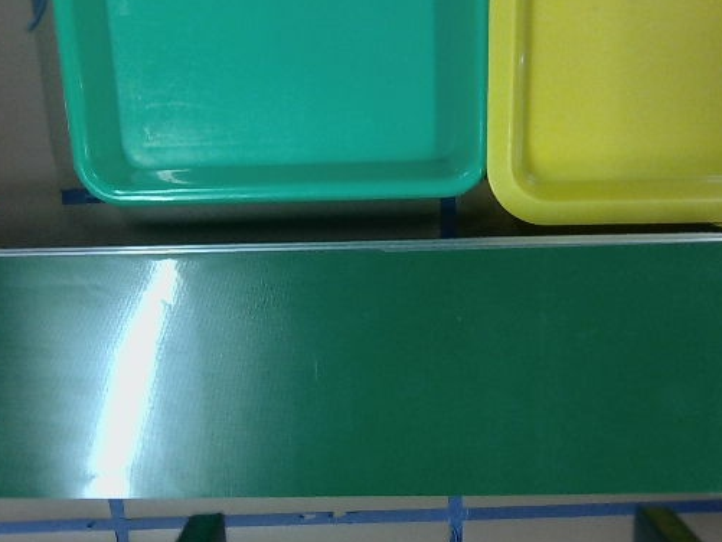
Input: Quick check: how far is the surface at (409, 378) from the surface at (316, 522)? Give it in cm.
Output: 16.7
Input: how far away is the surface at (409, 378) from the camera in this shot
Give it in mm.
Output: 378
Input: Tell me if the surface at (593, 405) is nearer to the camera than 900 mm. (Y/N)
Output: Y
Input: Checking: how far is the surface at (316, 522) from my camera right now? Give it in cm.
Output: 47.8
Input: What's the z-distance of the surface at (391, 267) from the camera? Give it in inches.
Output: 14.4
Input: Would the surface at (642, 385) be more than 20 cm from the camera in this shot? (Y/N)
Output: Y
